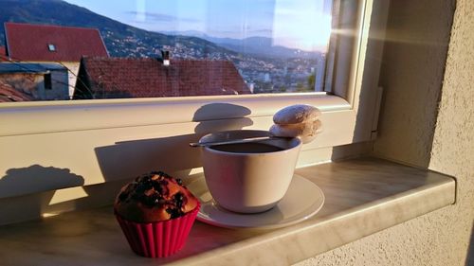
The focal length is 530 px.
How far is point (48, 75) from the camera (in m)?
0.576
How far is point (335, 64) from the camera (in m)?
0.776
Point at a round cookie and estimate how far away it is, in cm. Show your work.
Location: (296, 129)
Edge pixels: (270, 132), (319, 127)
Span in the image = √((319 - 270)² + (132 - 127)²) = 49 px
Real span ≈ 5.5 cm
Depth = focal length × real span / span in the image = 530 × 5.5 / 49 = 59.5 cm
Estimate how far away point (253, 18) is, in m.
0.714
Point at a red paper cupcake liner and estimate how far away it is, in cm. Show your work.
Location: (158, 235)
Edge pixels: (127, 239), (190, 229)
Span in the image = √((190 - 127)² + (239 - 229)²) = 64 px
Real span ≈ 5.8 cm
Depth = focal length × real span / span in the image = 530 × 5.8 / 64 = 48.0 cm
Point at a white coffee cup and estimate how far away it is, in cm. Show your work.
Location: (248, 169)
Edge pixels: (204, 173), (295, 166)
Span in the image = √((295 - 204)² + (173 - 166)²) = 91 px
Real span ≈ 9.2 cm
Depth = focal length × real span / span in the image = 530 × 9.2 / 91 = 53.6 cm
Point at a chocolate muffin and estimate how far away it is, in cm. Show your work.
Location: (154, 199)
Edge pixels: (115, 202), (193, 196)
Span in the image = √((193 - 115)² + (202 - 196)²) = 78 px
Real span ≈ 7.1 cm
Depth = focal length × real span / span in the image = 530 × 7.1 / 78 = 48.2 cm
